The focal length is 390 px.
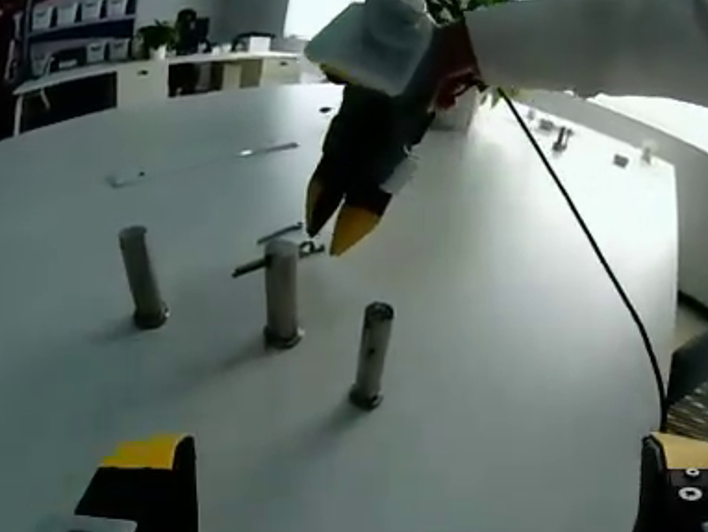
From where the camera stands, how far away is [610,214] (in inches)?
21.08

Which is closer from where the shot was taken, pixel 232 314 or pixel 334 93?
pixel 232 314

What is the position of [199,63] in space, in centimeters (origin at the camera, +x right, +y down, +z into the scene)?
(-158.5, -195.8, 329.7)

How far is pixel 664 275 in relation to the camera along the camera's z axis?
1.250ft

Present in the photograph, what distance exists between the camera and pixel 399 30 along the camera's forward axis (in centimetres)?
20.6

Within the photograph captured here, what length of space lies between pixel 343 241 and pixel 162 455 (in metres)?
0.222

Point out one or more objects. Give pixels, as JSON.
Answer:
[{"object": "black cable", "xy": [594, 243]}]

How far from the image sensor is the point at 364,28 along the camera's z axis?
20.7cm

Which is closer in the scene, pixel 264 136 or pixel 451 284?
pixel 451 284

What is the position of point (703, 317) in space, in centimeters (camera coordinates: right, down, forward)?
(201.3, 30.4, 160.3)

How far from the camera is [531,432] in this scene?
19.4cm

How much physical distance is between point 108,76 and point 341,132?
110.87 inches

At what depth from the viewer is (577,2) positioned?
0.181 m

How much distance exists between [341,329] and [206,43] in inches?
152.03

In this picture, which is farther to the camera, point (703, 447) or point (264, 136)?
point (264, 136)

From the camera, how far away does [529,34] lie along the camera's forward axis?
0.690ft

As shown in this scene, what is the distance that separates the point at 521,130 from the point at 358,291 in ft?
3.282

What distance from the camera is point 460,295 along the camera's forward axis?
304 mm
